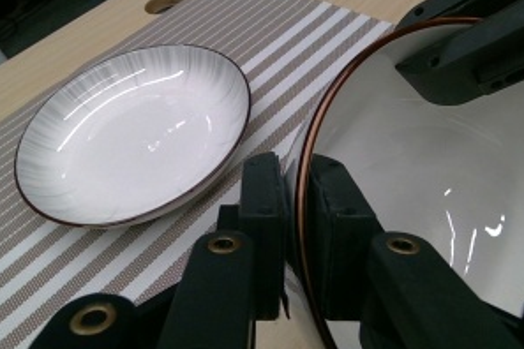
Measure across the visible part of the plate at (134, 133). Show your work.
True size ≈ 17.6 cm
Edges: (21, 193), (245, 81)
Apparent size = sqrt((245 - 21)^2 + (193 - 81)^2) = 250 px
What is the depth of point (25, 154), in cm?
28.7
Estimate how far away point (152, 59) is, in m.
0.343
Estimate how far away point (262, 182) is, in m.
0.089
